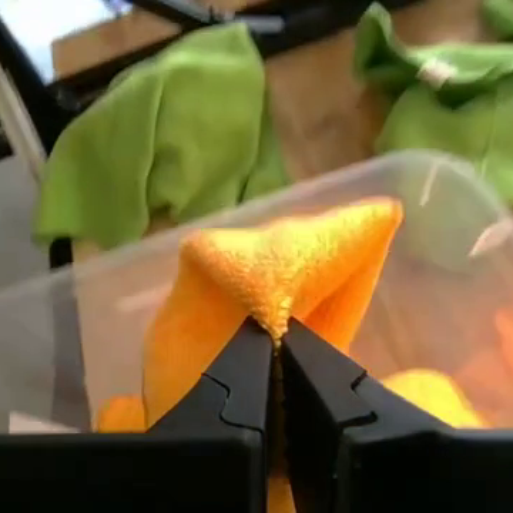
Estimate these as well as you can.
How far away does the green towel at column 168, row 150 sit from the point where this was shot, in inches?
I'd estimate 15 inches.
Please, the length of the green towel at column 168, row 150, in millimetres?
That's around 201 millimetres.
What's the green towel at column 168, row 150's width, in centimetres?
Close to 13 centimetres.
